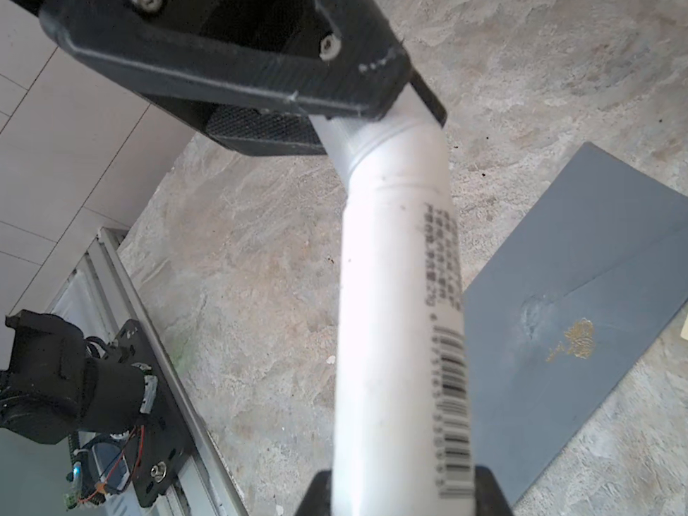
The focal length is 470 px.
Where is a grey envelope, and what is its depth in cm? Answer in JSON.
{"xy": [590, 277], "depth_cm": 30.1}
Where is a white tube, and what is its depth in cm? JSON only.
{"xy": [402, 488], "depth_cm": 7.2}
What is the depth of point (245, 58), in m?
0.108
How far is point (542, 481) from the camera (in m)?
0.277
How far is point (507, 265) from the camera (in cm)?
33.5
